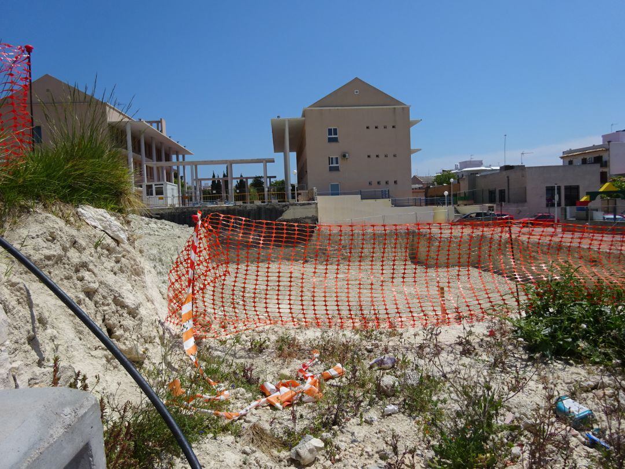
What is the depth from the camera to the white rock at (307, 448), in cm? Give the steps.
Edges: (319, 438), (299, 464)
Physical span across the view ~ 25.4 cm
Apparent span = sqrt((319 - 299)**2 + (464 - 438)**2) = 33 px
Focal length ~ 410 px
Distance from the camera = focal length * physical span / apparent span = 410 * 25.4 / 33 = 315.6 cm
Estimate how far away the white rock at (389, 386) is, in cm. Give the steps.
Edges: (389, 374), (389, 396)
Physical span across the view ~ 22.8 cm
Apparent span = 396 - 374 = 22 px
Distance from the camera = focal length * physical span / apparent span = 410 * 22.8 / 22 = 424.9 cm
